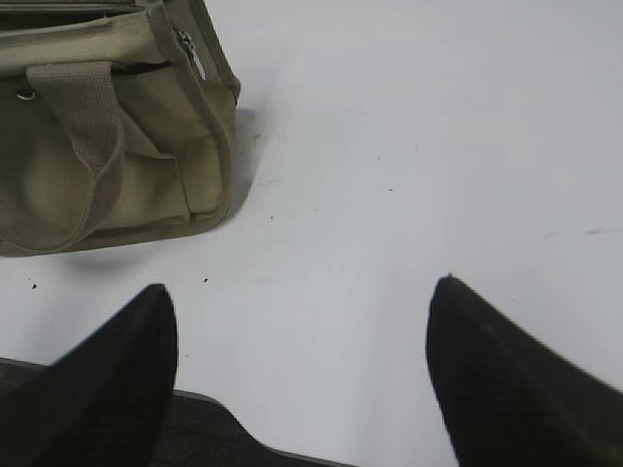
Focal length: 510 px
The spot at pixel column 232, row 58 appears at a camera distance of 53.0 centimeters.
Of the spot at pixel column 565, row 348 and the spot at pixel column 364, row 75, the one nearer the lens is the spot at pixel column 565, row 348.
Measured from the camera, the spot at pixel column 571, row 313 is 34.7 centimeters away.
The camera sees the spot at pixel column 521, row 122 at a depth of 43.6 centimeters.
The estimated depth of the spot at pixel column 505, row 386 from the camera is 8.3 centimeters.
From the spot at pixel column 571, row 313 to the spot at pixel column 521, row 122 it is 17.2 centimeters.
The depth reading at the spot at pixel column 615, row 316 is 34.2 centimeters.
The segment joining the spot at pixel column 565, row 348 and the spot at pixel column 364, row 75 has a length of 29.5 centimeters.
